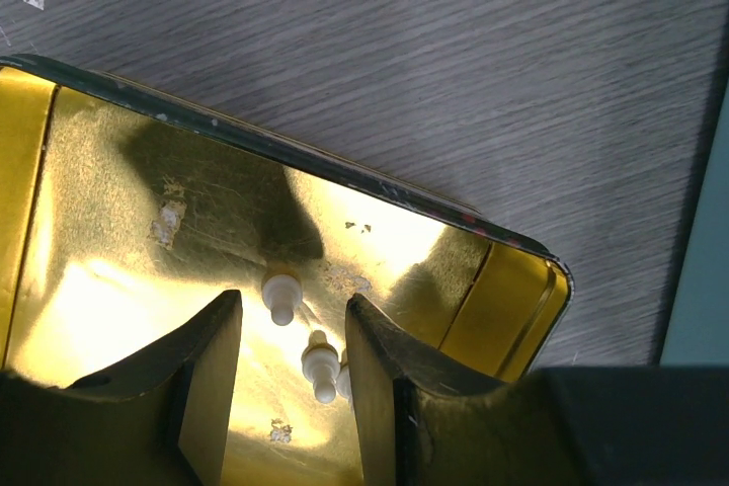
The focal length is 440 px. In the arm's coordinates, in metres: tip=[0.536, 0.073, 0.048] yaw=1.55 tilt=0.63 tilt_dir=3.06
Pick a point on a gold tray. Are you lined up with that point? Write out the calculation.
Gold tray: at (73, 272)
Spot straight below the gripper: (289, 283)
Gap right in the picture ≈ -0.082 m
Gap up in the picture ≈ 0.004 m
Picture right, in the arm's axes = (cos(yaw), sin(yaw)) = (cos(1.55), sin(1.55)) = (0.021, 1.000)
Picture up, in the arm's axes = (-sin(yaw), cos(yaw)) = (-1.000, 0.021)
Move = gap right × picture right + gap up × picture up = -0.082 × (0.021, 1.000) + 0.004 × (-1.000, 0.021) = (-0.006, -0.082) m
Goal = tip + move = (0.536, 0.073) + (-0.006, -0.082) = (0.530, -0.009) m
Length of the move = √((-0.006)² + (-0.082)²) = 0.082 m
Lined up (within 0.02 m)? 0.082 ≥ 0.02, so no
